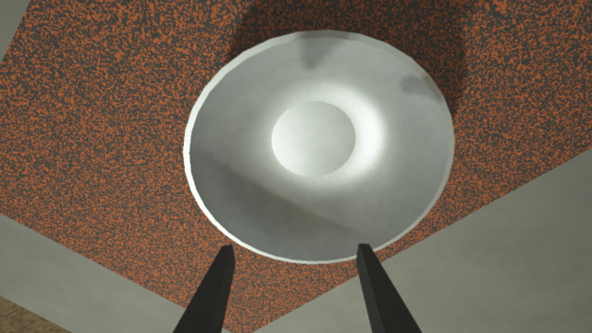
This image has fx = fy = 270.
> State the up/down offset of point (339,50) from the gripper's pointing line in the gripper frame. Use cm.
up 6.5 centimeters
> In which direction and by how much should the end effector translate sideways to align with point (298,209)? Use cm.
right 0.3 centimeters
> how much do we translate the arm in the plane at right angles to the fingers to target point (56,298)
Use cm.
left 26.8 centimeters, then down 19.9 centimeters
> Determine if the end effector, advanced 6 centimeters along its pointing direction, would still be short of point (56,298).
yes
> Is the separation between the bowl at pixel (318,146) and the tool tip below 6 centimeters?
no
> How far to go forward till I'm level with point (339,50)? Use cm.
about 7.9 centimeters
